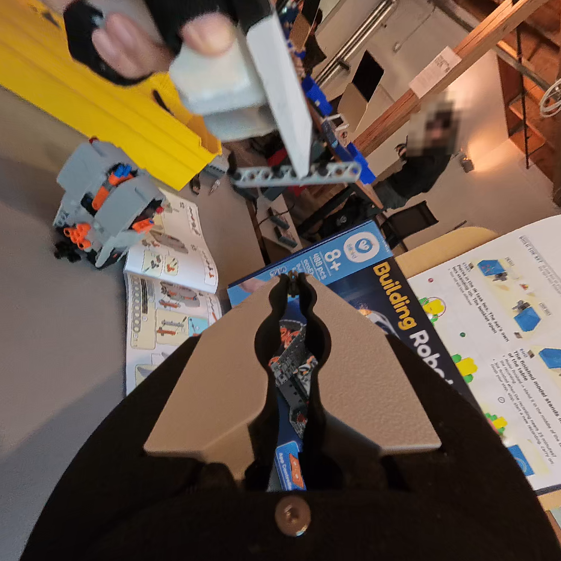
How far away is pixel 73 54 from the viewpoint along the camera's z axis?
0.622 ft

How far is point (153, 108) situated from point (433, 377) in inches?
18.31

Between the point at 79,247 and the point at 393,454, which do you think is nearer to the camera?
the point at 393,454

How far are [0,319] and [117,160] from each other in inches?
6.21

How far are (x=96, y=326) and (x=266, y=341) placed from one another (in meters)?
0.264

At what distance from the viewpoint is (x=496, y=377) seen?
0.344 m

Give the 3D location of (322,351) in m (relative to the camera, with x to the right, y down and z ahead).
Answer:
(0.014, 0.023, 0.092)

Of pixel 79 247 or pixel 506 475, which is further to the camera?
pixel 79 247

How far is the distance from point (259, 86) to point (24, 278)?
0.869ft

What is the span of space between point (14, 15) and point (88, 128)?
0.114 meters

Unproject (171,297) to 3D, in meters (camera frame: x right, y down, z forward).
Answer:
(-0.129, 0.023, 0.372)

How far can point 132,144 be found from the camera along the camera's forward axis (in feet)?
1.499

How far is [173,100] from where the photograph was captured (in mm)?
601

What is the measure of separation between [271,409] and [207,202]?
55.0 centimetres

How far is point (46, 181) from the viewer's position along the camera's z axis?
1.167 ft

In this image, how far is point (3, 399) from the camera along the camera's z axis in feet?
0.727

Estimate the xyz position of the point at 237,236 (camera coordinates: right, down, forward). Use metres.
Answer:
(-0.077, -0.077, 0.585)

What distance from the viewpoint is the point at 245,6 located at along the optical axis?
141 mm

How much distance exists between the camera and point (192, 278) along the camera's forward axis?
0.417 metres

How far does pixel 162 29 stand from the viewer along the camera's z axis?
0.487 feet
